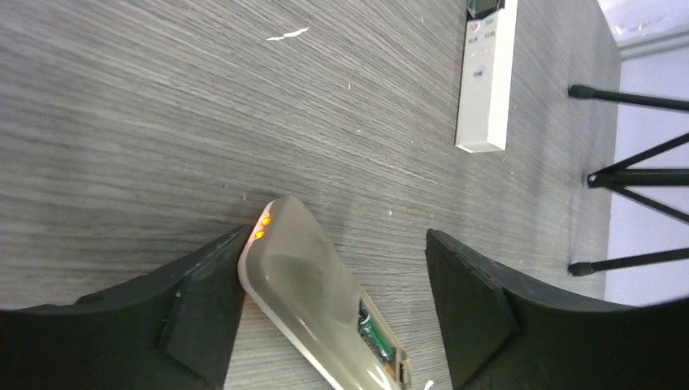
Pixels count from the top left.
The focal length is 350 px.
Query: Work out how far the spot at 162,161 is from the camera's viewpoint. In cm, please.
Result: The camera sees the spot at 162,161 at a depth of 13.0 centimeters.
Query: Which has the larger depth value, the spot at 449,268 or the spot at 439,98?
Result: From the camera's viewpoint, the farther of the spot at 449,268 and the spot at 439,98 is the spot at 439,98.
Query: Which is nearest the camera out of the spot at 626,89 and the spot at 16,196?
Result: Depth-wise, of the spot at 626,89 and the spot at 16,196, the nearer is the spot at 16,196.
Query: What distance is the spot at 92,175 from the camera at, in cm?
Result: From the viewpoint of this photo, the spot at 92,175 is 11.5 centimeters away.
